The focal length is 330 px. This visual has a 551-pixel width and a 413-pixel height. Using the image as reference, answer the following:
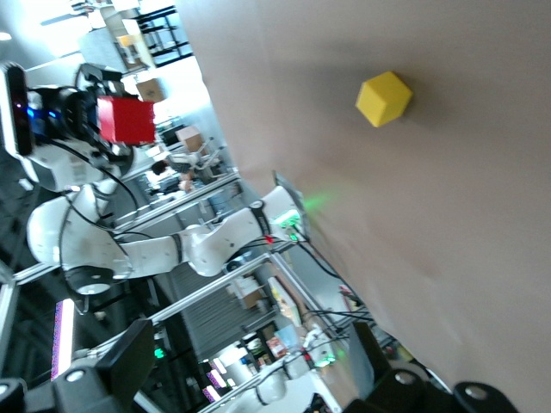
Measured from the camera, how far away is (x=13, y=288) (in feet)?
4.80

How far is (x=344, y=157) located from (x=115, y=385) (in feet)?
2.15

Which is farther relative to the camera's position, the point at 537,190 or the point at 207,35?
the point at 207,35

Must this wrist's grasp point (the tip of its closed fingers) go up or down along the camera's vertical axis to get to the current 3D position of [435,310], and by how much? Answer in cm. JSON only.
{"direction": "down", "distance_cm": 14.7}

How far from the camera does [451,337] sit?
0.66 metres

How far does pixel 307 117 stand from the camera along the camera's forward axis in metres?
0.78

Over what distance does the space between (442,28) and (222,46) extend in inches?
33.60

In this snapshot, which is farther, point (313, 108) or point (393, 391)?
point (313, 108)

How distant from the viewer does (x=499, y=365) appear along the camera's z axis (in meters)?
0.56

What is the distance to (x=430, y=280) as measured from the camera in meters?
0.64

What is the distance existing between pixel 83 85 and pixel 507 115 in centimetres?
52.2

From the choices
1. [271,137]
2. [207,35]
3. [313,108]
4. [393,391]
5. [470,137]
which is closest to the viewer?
[393,391]

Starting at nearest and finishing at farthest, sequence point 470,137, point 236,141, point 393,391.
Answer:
point 393,391 < point 470,137 < point 236,141

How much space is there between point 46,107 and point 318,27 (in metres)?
0.45

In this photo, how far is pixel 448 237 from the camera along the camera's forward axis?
1.761 feet

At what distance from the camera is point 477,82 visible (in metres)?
0.38

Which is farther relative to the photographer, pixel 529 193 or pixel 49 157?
pixel 49 157

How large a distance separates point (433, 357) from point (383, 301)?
0.17m

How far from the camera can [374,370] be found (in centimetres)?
11.4

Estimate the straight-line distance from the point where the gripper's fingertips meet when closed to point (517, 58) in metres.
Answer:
0.36

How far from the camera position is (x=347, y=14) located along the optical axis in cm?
50.8

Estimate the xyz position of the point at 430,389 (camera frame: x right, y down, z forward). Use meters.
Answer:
(0.048, 0.057, 0.103)

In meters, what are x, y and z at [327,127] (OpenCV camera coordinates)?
(0.108, -0.174, 0.722)

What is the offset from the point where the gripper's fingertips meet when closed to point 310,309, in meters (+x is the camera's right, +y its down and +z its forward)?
(0.188, 0.491, 1.644)

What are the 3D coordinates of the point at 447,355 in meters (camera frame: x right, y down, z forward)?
(0.364, 0.318, 0.709)

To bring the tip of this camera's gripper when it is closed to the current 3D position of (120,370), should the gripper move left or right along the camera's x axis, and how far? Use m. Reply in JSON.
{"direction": "left", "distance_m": 0.045}

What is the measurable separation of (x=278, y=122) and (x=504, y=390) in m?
0.79
